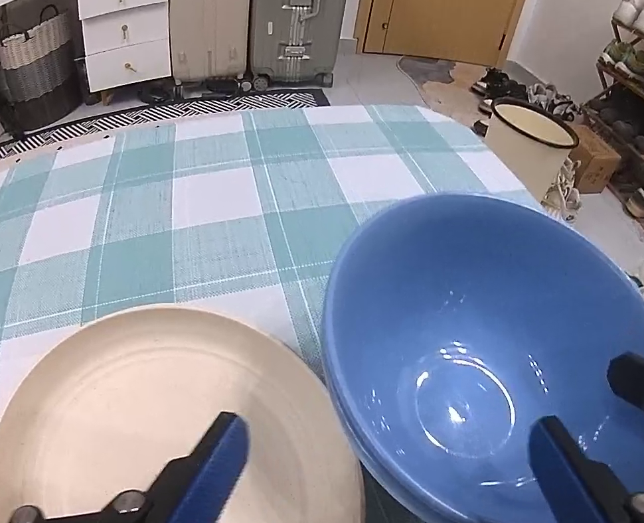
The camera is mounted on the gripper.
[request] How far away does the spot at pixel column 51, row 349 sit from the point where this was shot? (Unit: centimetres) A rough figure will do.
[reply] 22
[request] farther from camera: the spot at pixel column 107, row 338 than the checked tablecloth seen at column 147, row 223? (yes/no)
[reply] No
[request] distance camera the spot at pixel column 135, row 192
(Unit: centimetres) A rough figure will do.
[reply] 40
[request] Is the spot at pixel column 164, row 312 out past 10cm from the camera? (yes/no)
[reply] Yes
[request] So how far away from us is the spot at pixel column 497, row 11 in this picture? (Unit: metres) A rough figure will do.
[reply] 2.20
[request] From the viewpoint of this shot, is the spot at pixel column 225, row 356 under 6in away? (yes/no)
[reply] No
